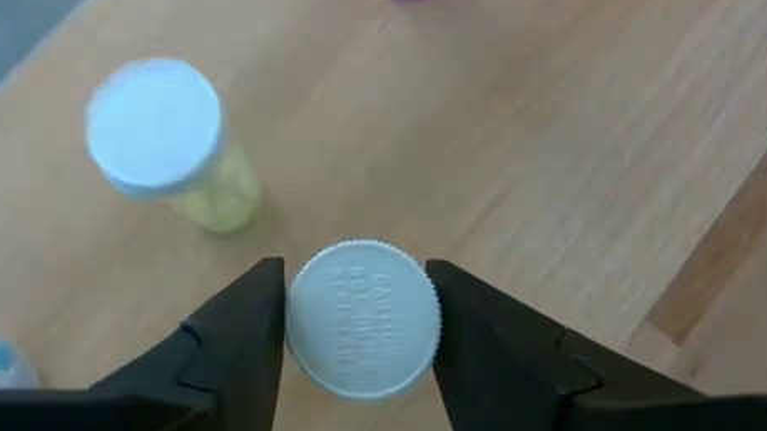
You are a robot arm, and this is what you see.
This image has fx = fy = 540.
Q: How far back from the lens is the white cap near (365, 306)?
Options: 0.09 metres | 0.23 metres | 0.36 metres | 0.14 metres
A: 0.09 metres
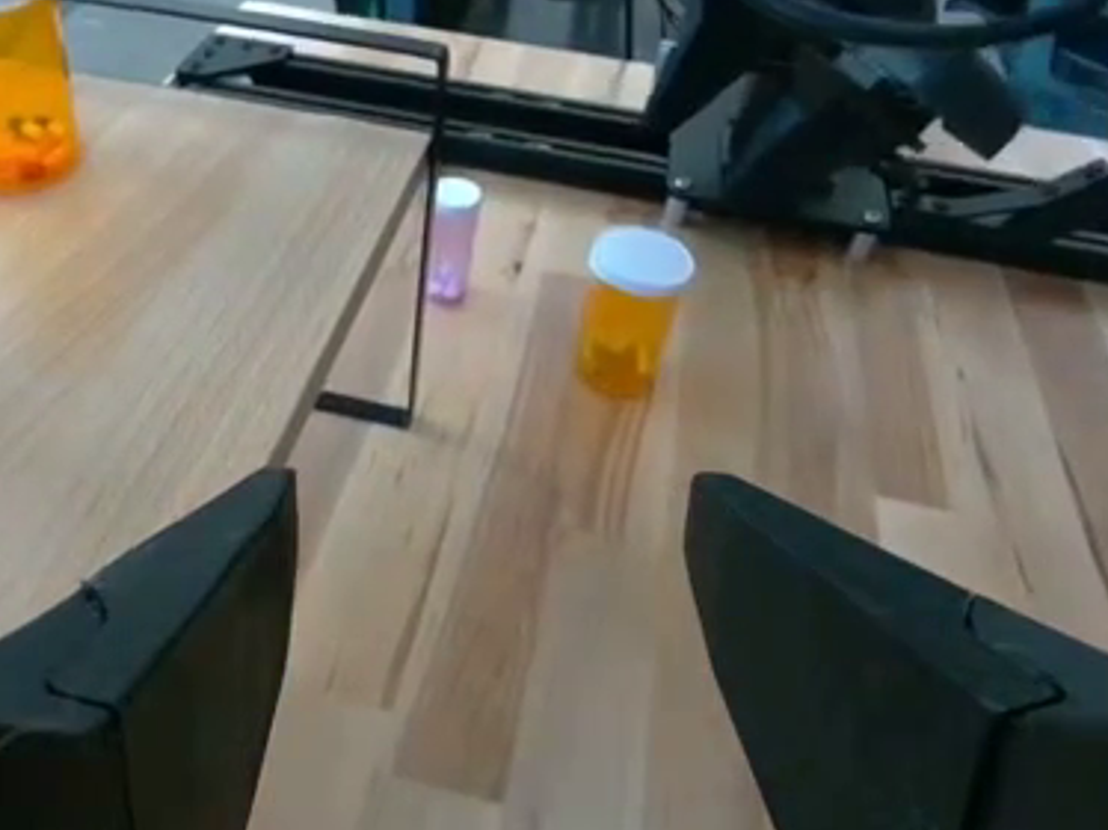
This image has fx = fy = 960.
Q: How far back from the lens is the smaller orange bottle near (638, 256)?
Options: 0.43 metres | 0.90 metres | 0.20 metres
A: 0.43 metres
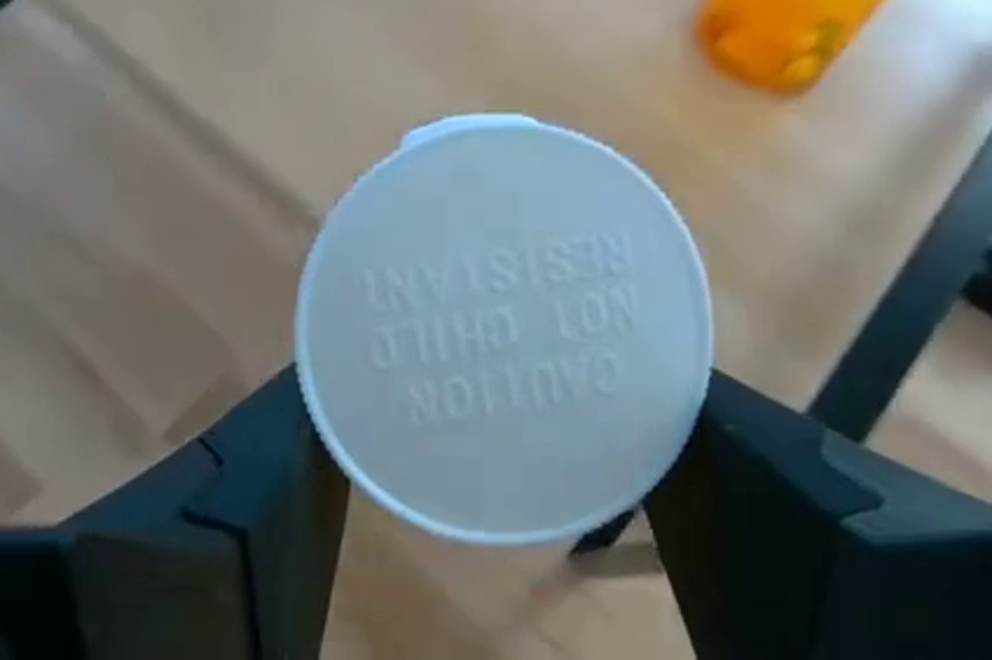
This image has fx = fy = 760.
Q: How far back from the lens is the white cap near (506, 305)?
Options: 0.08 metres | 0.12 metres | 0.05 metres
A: 0.08 metres
